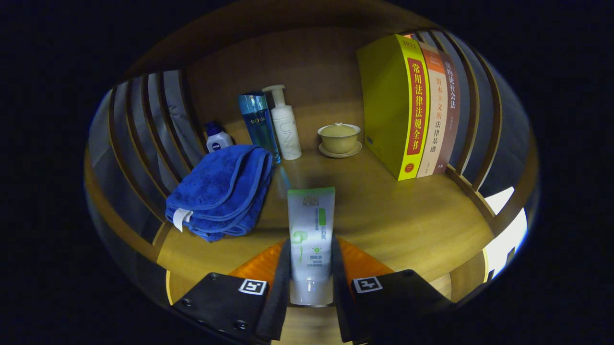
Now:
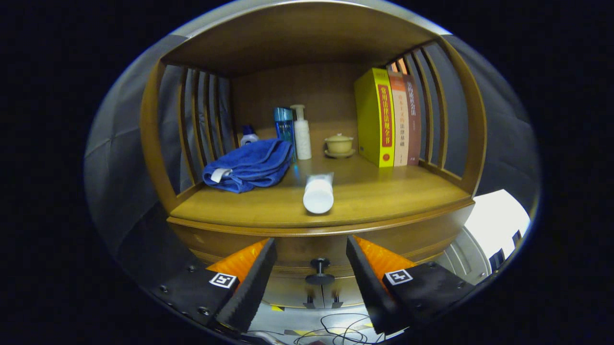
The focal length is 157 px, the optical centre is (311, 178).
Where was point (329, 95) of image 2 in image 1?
[320, 66]
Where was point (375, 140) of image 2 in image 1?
[396, 141]
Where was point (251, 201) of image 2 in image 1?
[225, 264]
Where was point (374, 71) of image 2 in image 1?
[399, 38]
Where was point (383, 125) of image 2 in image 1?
[413, 123]
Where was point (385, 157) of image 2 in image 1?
[409, 167]
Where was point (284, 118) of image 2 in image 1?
[256, 108]
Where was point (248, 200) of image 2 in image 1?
[222, 261]
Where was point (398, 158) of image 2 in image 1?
[424, 167]
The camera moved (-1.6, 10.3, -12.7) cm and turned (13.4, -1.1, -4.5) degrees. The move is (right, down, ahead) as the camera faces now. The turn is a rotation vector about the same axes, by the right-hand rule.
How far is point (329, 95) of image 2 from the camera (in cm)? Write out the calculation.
In image 1: (320, 66)
Lens distortion: too large to triangulate
Depth by eye ~ 45.4 cm
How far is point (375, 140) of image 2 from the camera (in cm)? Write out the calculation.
In image 1: (396, 141)
Lens distortion: too large to triangulate
Depth by eye ~ 34.9 cm
